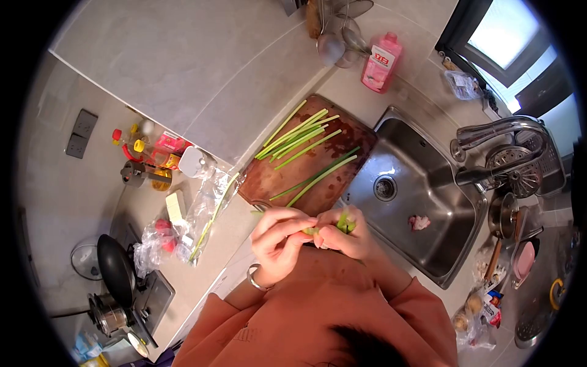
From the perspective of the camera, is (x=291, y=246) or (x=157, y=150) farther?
(x=157, y=150)

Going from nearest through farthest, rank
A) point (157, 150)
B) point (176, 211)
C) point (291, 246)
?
point (291, 246) < point (157, 150) < point (176, 211)

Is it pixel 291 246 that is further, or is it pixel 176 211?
pixel 176 211

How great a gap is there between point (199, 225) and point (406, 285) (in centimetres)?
60.3

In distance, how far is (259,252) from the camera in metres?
0.212

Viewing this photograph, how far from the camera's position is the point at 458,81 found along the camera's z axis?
323 millimetres

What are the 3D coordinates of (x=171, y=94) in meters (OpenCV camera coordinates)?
(-0.193, -0.135, 0.206)

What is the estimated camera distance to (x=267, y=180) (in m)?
0.527

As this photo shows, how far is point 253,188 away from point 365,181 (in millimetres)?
451

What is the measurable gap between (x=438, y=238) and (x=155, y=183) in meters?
1.217

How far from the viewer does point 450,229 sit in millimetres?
667

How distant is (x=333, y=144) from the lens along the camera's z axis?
0.531 m

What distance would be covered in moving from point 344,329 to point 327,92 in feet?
2.112

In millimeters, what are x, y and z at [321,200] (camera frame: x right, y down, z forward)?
(58, 42, 513)

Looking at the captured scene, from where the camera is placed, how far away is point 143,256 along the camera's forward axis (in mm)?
469

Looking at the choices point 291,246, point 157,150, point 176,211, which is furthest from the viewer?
point 176,211

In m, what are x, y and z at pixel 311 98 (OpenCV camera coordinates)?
(0.034, -0.276, 0.555)

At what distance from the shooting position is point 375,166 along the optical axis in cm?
74.1

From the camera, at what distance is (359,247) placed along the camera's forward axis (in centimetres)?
22.0

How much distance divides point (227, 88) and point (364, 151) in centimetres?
39.4

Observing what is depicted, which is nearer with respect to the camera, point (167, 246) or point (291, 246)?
point (291, 246)

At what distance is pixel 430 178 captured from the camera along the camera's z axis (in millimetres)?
695

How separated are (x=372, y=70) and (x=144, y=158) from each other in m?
0.804
